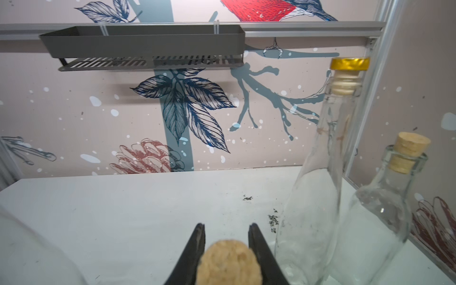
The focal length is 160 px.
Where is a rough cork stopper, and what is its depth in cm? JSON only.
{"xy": [228, 265], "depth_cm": 6.6}
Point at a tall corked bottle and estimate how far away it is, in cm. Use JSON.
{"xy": [374, 230], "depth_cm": 18.2}
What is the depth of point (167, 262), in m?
0.318
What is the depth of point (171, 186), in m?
0.515
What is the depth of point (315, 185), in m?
0.182
